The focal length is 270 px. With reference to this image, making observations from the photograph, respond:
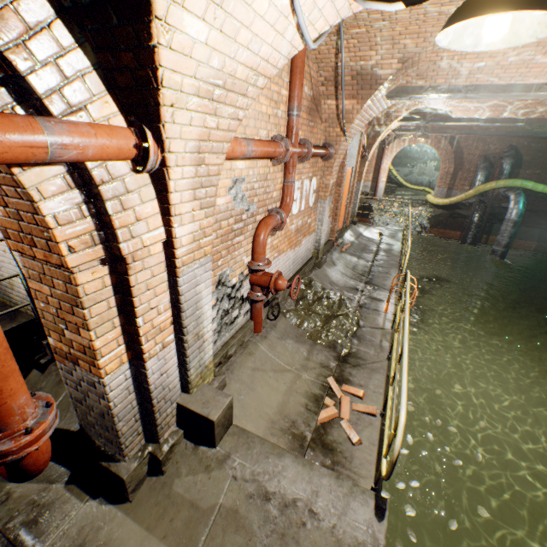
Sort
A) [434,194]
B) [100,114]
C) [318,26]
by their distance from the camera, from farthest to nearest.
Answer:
[434,194] → [318,26] → [100,114]

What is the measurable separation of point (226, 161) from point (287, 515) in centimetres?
354

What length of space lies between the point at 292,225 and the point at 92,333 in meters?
4.00

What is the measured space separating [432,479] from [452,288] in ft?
42.3

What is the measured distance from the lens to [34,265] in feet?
6.64

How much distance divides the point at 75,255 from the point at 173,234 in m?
0.67

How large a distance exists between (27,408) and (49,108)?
63.4 inches

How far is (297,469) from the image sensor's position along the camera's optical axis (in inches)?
111

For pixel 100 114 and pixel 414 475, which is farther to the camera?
pixel 414 475

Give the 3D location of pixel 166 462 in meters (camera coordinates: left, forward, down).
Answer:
(1.11, 2.84, 1.97)

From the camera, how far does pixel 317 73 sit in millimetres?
4758

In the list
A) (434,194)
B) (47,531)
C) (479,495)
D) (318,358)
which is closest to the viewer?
(47,531)

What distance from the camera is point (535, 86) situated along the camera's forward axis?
445cm

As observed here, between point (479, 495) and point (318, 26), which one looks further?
point (479, 495)

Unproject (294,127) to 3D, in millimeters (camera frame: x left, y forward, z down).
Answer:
(-311, 4066, -2167)

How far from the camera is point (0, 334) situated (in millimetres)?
1352

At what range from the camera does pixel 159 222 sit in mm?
2145

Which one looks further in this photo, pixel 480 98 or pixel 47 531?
pixel 480 98

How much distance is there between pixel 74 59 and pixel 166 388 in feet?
8.60

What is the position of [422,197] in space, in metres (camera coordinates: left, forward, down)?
(-12.92, 23.69, -6.55)

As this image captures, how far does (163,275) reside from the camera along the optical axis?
7.77 ft

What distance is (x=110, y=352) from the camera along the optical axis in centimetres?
223

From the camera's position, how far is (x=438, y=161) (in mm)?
23250
